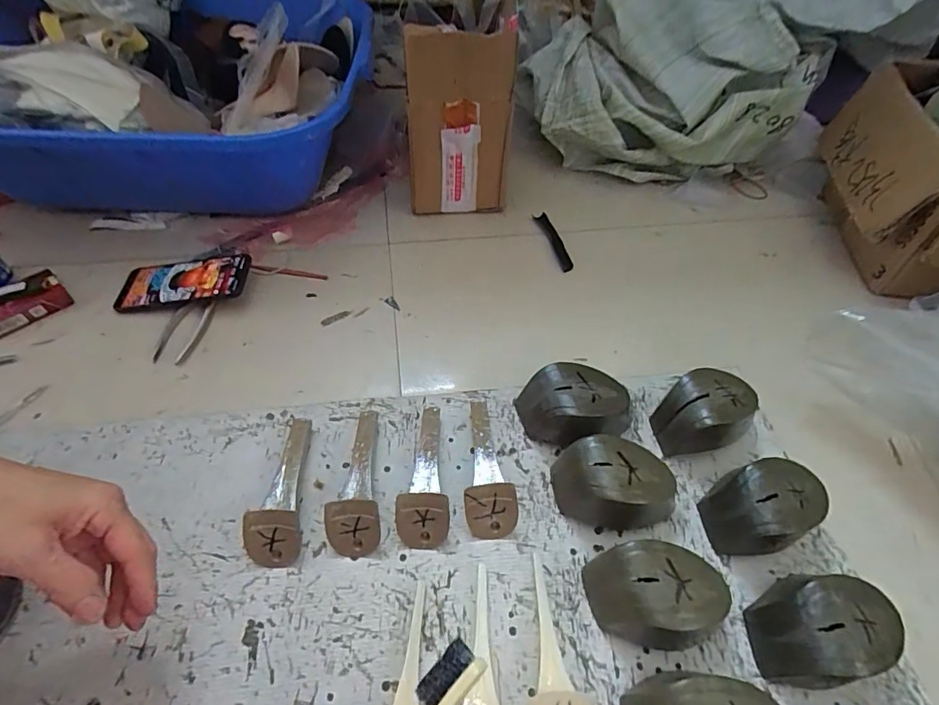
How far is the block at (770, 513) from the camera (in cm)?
43.8
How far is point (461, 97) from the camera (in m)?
0.62
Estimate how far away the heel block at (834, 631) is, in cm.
37.7
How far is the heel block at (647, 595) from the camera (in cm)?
38.7
